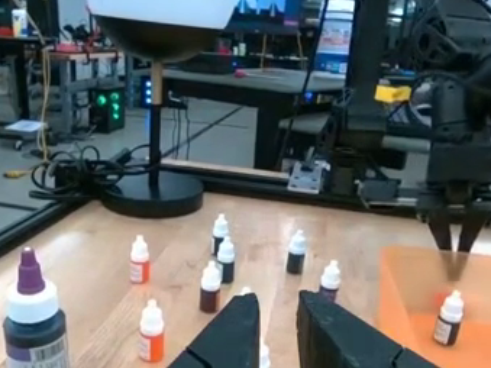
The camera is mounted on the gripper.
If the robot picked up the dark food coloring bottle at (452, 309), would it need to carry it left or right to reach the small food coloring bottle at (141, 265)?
left
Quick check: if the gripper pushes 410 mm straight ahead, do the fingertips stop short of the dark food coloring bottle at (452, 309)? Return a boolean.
false
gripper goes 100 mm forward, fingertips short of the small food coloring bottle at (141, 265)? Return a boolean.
true
